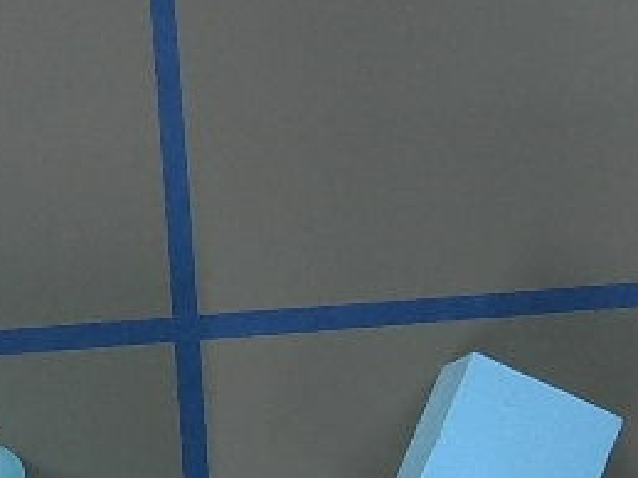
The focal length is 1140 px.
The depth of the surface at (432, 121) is 47 cm.
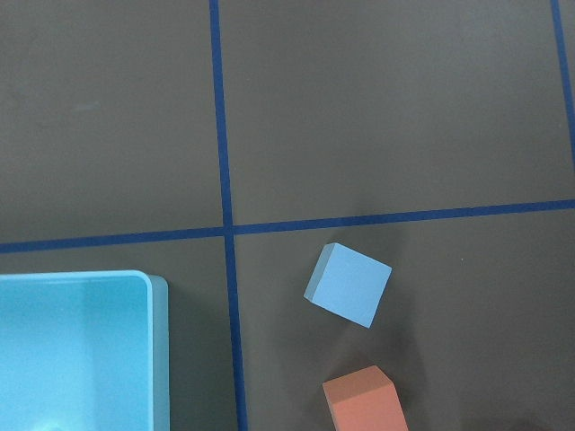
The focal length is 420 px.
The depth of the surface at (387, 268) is 39 cm.
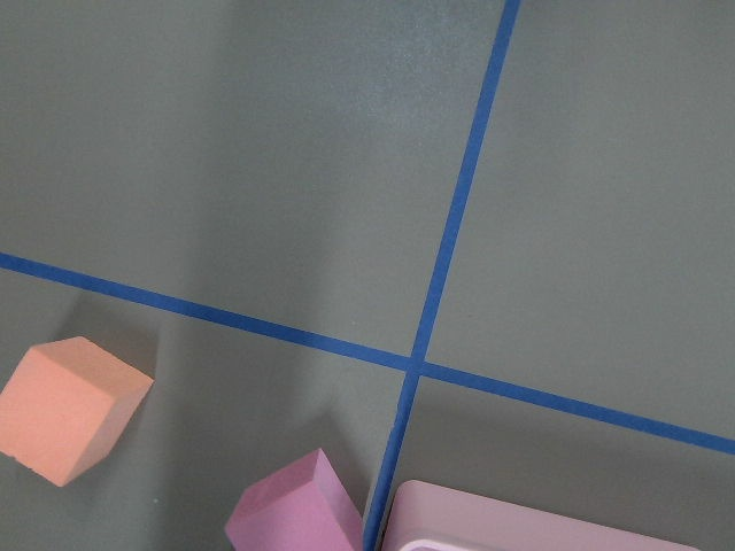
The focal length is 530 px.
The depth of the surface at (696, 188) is 37 cm.
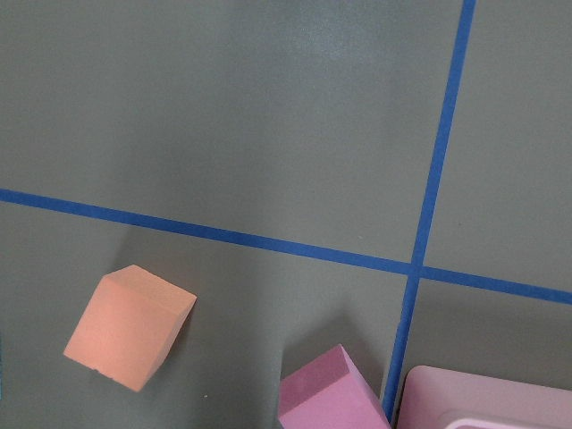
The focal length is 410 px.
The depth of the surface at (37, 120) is 34 cm.
